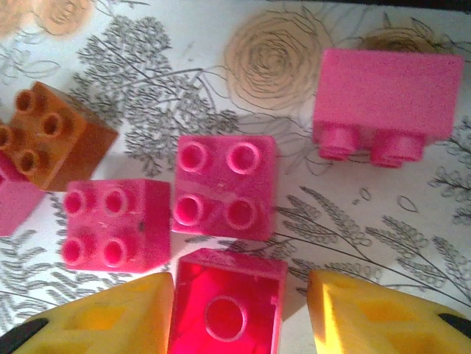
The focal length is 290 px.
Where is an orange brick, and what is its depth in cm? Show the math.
Location: (48, 144)
Edge pixels: (26, 177), (73, 106)
Span in pixels = sqrt((73 - 26)**2 + (177 - 106)**2) = 85 px
Physical span ~ 3.1 cm
Depth = focal length * physical span / span in pixels = 290 * 3.1 / 85 = 10.6 cm
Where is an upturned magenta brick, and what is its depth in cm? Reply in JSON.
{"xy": [224, 310], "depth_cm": 8.0}
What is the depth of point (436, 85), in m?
0.066
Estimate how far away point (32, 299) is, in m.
0.125
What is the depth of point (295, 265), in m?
0.100
